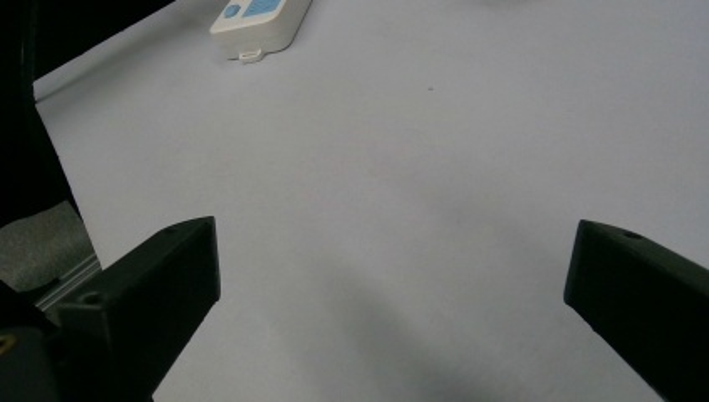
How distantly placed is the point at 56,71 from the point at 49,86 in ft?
0.134

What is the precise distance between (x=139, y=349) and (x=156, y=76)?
374 millimetres

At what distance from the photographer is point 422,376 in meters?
0.136

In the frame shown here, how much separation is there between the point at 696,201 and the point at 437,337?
11.7 cm

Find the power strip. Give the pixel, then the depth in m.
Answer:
(258,20), 0.300 m

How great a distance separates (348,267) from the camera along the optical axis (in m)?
0.172

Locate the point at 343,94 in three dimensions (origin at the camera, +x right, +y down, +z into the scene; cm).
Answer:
(-0.7, -7.5, 25.4)

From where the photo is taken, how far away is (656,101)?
0.176m

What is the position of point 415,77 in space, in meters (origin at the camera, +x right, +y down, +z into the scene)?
(0.042, -0.083, 0.241)

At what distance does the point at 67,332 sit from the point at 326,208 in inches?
5.72

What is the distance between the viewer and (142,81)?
0.366m

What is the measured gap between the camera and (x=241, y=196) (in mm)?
223

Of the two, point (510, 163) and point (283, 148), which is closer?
point (510, 163)

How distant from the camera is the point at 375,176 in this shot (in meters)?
0.200

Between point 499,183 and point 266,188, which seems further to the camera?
point 266,188

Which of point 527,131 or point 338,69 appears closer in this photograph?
point 527,131

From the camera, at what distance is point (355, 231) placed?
7.20 inches

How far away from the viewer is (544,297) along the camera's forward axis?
139 mm
